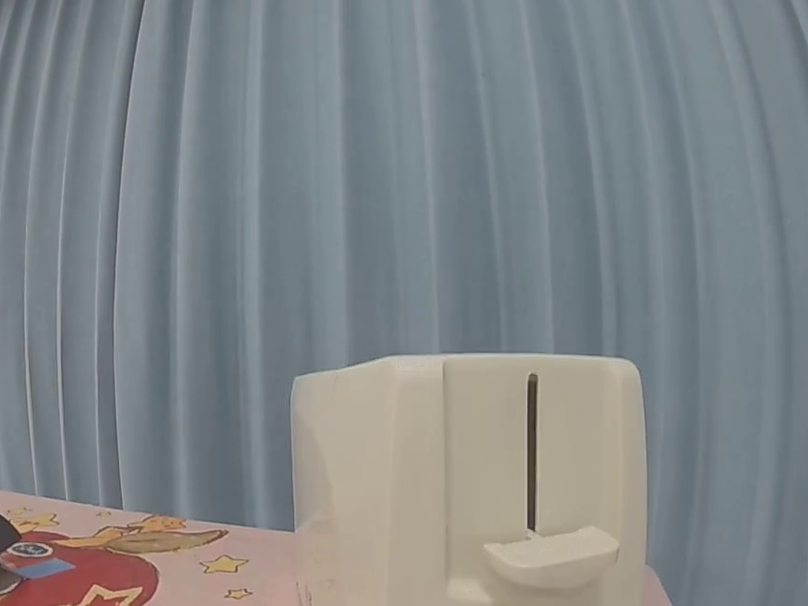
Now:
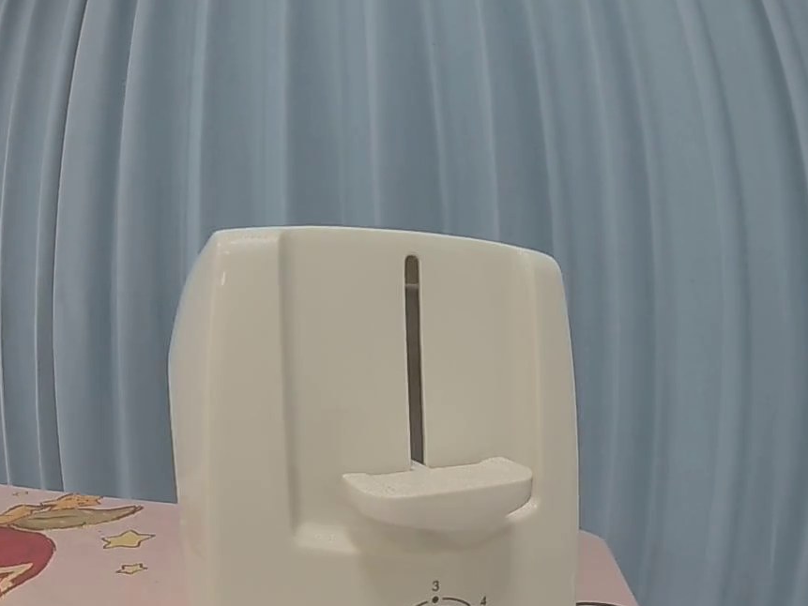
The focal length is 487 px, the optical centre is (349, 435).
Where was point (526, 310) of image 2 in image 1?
[614, 411]
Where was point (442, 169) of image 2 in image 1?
[494, 199]
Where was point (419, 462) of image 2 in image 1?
[534, 530]
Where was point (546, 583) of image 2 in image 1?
out of view
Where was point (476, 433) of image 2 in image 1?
[574, 507]
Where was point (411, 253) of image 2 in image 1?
[532, 372]
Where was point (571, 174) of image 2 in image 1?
[619, 203]
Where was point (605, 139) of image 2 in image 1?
[652, 170]
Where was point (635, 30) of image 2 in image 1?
[680, 59]
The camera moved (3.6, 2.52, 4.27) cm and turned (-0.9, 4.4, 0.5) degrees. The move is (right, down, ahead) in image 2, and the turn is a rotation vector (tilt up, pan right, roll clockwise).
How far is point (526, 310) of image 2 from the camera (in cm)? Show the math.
Match in image 1: (614, 411)
Lens distortion: too large to triangulate
Depth by eye ≈ 14.2 cm
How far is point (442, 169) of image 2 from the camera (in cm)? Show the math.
Match in image 1: (494, 199)
Lens distortion: too large to triangulate
Depth by eye ≈ 83.2 cm
